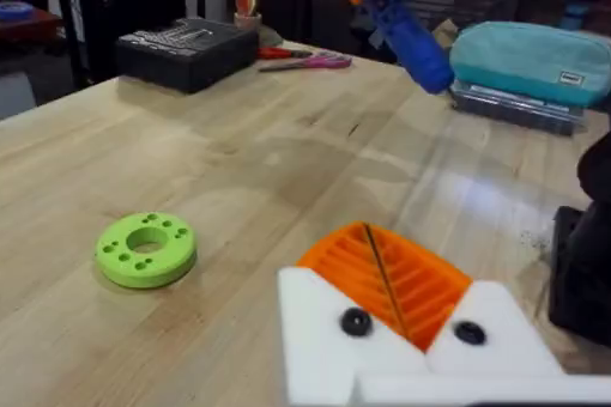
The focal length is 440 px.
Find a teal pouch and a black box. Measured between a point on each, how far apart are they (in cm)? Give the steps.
Teal pouch: at (548, 64), depth ≈ 68.7 cm
Black box: at (183, 58), depth ≈ 70.0 cm
Difference across the image ≈ 57.6 cm
Depth difference = 70.0 − 68.7 = 1.3 cm
Distance = √(difference across the image² + depth difference²) = √(57.6² + 1.3²) = 57.6 cm
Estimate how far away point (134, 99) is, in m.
0.698
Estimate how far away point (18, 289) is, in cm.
37.5
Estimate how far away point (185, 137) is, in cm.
61.3
